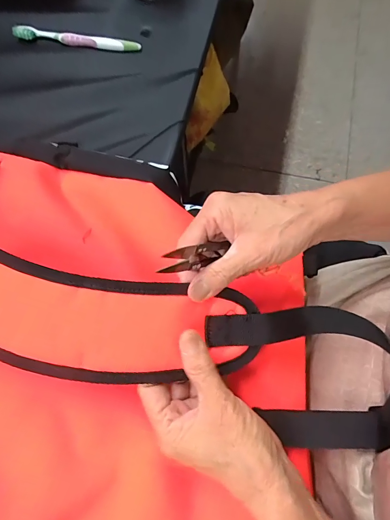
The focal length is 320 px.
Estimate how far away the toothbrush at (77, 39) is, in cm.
46.7
